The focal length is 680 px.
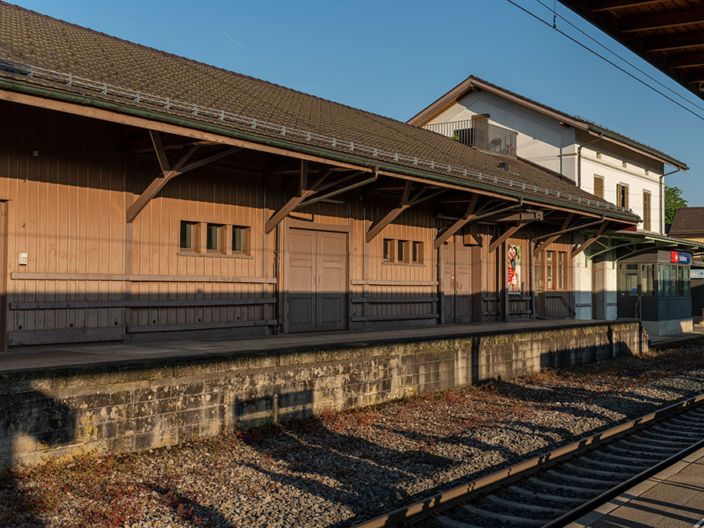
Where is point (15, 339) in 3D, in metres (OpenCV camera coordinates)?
(-4.61, 1.03, 9.36)

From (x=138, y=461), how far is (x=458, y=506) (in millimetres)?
3495

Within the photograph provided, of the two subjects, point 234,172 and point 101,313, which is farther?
point 234,172

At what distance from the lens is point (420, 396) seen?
11699 mm

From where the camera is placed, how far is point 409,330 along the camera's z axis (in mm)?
15003

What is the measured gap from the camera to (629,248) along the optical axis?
1007 inches

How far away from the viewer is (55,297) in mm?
9814

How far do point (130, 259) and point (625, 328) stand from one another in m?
14.3

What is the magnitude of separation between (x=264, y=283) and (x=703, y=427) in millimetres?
7731

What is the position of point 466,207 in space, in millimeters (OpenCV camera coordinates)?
(2967, -1463, 17656)

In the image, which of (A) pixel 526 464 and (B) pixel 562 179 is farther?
(B) pixel 562 179

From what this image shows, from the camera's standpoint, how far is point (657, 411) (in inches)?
432

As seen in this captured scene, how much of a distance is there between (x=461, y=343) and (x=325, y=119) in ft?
20.6

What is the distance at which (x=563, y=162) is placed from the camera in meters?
25.6

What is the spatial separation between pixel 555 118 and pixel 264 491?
22053 millimetres

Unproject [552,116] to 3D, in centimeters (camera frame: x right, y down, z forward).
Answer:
(758, -558, 2565)

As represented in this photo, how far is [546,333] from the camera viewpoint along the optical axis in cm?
1540

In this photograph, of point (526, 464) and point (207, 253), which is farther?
point (207, 253)

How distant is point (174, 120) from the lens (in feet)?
29.5

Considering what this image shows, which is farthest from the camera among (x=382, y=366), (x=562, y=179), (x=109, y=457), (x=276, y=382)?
(x=562, y=179)

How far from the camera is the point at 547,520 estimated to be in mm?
6040

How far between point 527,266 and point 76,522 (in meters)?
17.1

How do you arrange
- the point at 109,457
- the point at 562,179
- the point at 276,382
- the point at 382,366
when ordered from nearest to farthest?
the point at 109,457 < the point at 276,382 < the point at 382,366 < the point at 562,179
